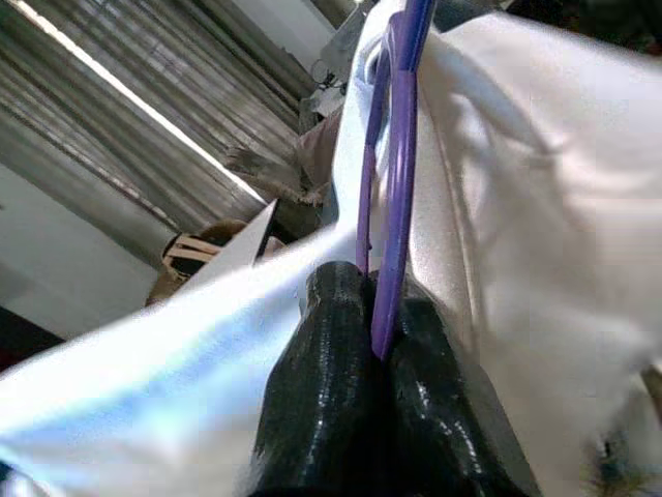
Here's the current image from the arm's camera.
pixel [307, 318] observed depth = 7.3 cm.
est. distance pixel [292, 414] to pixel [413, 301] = 3.0 cm.
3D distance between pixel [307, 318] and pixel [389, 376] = 1.7 cm.
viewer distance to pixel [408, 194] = 7.2 cm.
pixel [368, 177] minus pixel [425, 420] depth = 6.5 cm.
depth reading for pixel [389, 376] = 6.6 cm.
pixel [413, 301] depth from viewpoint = 7.5 cm.
